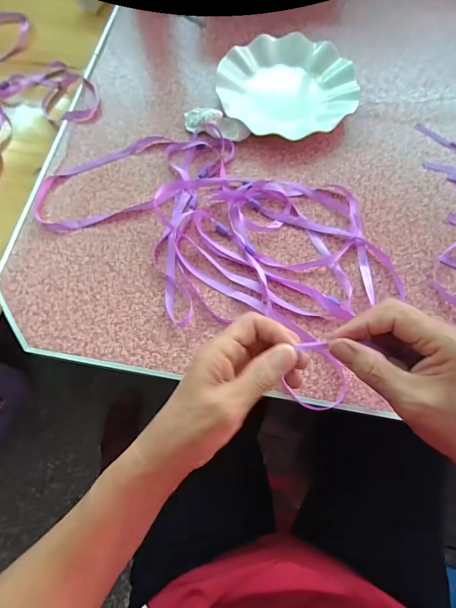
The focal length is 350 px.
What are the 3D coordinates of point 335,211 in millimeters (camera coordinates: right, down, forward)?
(131, -112, 429)

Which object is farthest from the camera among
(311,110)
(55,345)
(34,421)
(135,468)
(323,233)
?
(34,421)

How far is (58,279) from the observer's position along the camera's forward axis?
40.1 cm

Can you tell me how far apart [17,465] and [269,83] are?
1.175 m

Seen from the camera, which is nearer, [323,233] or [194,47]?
[323,233]

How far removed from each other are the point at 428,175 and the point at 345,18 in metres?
0.305

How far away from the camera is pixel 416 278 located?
0.396 m

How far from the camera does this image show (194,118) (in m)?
0.466

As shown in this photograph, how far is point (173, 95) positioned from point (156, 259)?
0.261 m

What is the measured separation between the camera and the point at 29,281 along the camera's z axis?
1.312 ft

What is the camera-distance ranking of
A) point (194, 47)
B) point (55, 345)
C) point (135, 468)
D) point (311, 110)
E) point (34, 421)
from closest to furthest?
point (135, 468) < point (55, 345) < point (311, 110) < point (194, 47) < point (34, 421)

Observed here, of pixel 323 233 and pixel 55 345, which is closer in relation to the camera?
pixel 55 345

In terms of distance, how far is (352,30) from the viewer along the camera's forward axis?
0.533 m

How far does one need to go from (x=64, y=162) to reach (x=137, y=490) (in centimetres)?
40.1

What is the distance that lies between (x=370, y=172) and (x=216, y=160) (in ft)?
0.646

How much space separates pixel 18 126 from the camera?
50.9 cm

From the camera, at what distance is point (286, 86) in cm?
49.4

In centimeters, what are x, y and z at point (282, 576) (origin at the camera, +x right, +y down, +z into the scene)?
(5.4, 26.6, 34.6)

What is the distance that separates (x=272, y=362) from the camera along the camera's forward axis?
0.252 m

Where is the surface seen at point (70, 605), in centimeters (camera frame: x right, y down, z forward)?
(-11.3, 21.5, 25.3)

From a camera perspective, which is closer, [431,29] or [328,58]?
[328,58]

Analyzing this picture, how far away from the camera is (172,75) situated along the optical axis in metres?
0.517

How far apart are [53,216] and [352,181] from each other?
1.213 feet
